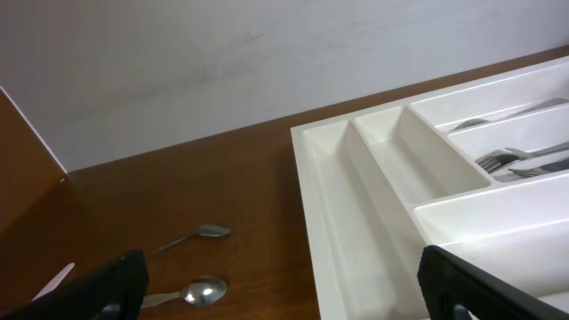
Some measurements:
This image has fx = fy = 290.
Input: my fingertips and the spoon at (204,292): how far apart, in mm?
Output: approx. 226 millimetres
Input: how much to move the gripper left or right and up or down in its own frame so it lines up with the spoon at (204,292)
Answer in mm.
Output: 79 millimetres left, then 169 millimetres down
